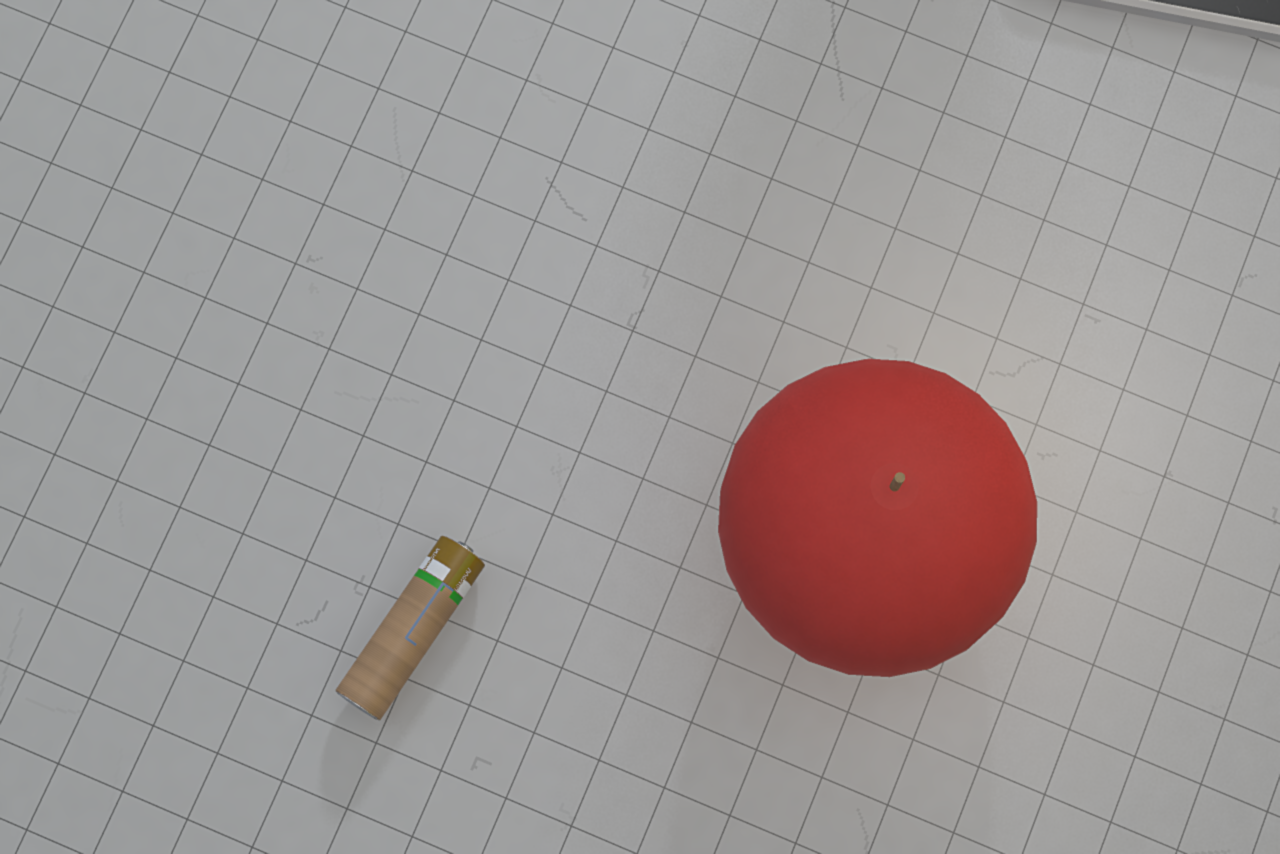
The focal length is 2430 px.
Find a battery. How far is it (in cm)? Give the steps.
Position in the image: (410, 627)
Edge pixels: (356, 707), (466, 545)
Span in pixels = sqrt((466 - 356)^2 + (707 - 545)^2) = 196 px
True span: about 5.1 cm
Depth = focal length * true span / span in pixels = 2430 * 5.1 / 196 = 63.2 cm
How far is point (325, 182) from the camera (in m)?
0.679
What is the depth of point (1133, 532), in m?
0.660
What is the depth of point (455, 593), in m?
0.640
